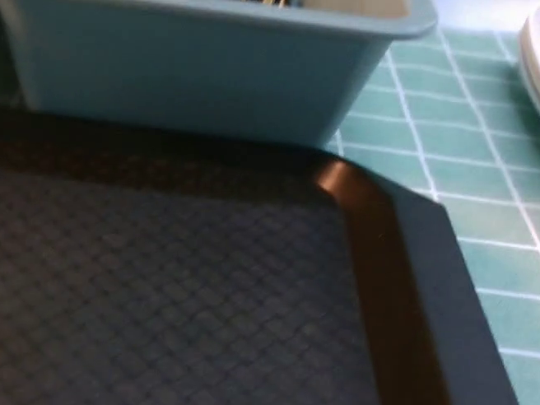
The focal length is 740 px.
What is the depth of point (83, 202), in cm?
36.5
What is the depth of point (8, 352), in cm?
28.8
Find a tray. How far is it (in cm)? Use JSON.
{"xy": [408, 267], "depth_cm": 31.1}
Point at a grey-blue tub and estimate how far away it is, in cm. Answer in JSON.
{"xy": [195, 70], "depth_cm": 36.8}
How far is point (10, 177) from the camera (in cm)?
37.2
